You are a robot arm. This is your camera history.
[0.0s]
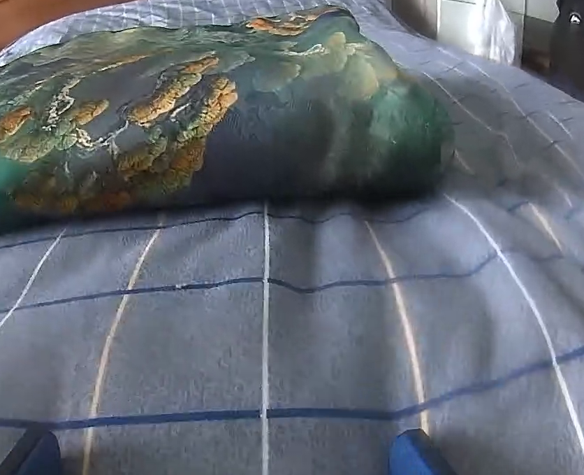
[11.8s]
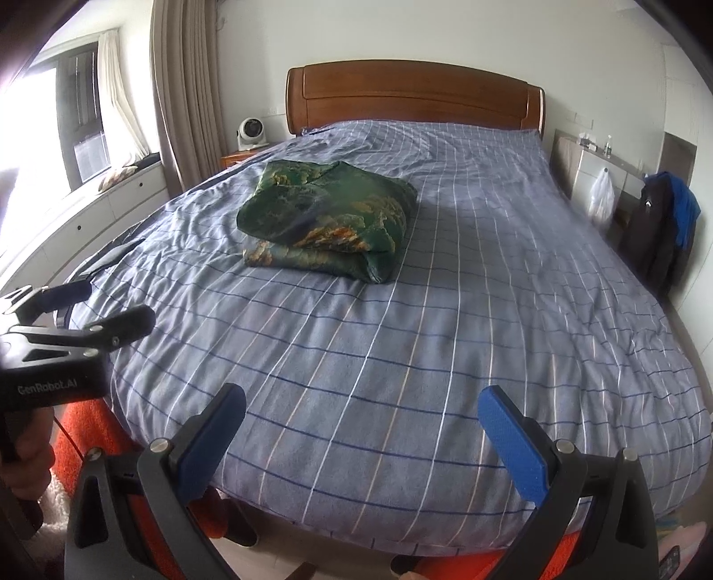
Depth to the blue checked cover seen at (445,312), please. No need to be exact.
39 centimeters
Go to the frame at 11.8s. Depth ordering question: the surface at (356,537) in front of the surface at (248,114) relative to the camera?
yes
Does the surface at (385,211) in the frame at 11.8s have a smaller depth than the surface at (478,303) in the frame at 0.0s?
no
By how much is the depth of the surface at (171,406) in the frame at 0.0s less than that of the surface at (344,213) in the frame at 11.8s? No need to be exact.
28 centimeters
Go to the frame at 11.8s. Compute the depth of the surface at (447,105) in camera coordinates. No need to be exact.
139 centimeters
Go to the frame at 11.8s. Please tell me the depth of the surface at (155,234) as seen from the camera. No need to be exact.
61 centimeters
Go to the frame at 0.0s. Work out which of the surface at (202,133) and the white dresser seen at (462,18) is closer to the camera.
the surface at (202,133)
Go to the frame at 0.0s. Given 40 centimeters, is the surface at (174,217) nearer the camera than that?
yes
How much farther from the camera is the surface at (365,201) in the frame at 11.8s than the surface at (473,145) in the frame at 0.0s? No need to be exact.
15 centimeters
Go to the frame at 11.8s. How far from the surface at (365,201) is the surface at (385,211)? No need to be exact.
4 centimeters
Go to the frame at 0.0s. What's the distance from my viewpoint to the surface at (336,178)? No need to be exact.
23 centimeters
